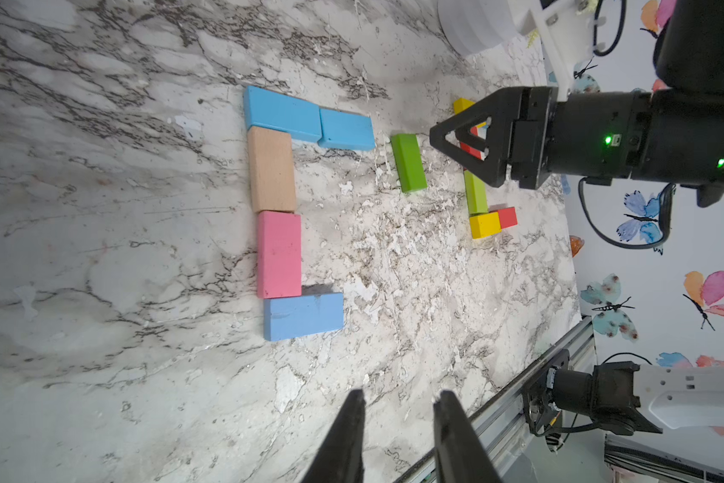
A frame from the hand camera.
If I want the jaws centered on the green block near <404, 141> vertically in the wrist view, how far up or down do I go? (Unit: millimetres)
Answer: up by 35 mm
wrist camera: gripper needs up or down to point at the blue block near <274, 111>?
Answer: up
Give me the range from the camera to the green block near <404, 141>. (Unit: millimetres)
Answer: about 322 mm
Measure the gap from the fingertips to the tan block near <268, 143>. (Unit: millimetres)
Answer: about 201 mm
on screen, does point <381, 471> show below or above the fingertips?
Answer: below
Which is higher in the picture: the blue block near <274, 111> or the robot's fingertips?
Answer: the blue block near <274, 111>
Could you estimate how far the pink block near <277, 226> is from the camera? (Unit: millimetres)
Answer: about 214 mm
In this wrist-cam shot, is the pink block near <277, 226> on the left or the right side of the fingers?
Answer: left
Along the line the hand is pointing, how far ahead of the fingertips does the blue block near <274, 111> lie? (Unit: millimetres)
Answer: about 183 mm
